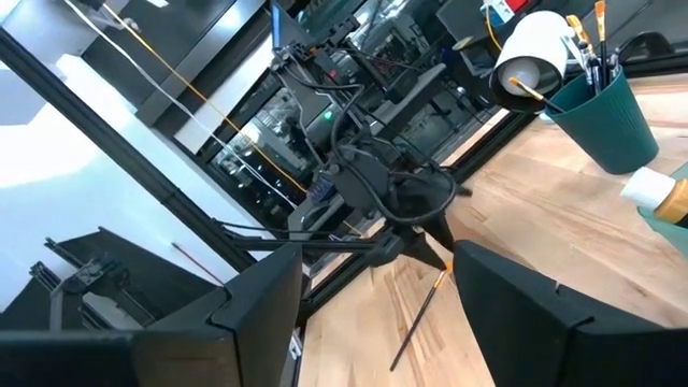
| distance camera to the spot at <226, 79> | 3.353 m |
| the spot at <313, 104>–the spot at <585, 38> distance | 0.343 m |
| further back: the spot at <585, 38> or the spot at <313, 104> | the spot at <313, 104> |
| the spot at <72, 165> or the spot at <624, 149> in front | the spot at <624, 149> |
